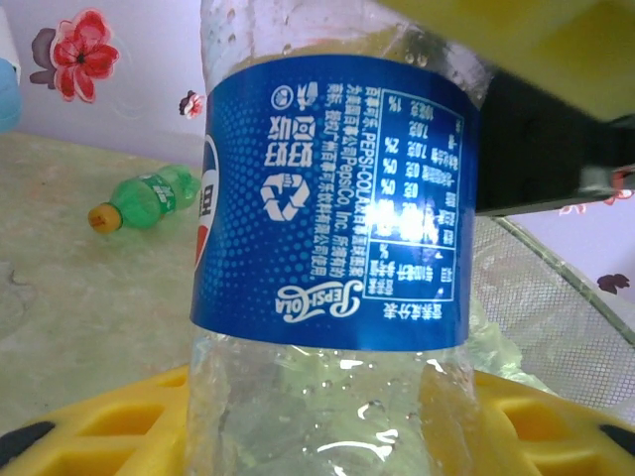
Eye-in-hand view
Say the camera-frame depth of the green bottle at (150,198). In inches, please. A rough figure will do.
~18 inches
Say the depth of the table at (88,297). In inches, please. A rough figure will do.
~15 inches
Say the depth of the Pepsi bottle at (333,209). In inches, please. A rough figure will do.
~2 inches
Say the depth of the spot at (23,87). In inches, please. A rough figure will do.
~18 inches
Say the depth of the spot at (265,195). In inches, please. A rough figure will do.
~2 inches
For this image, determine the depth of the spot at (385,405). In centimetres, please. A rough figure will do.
~6 centimetres
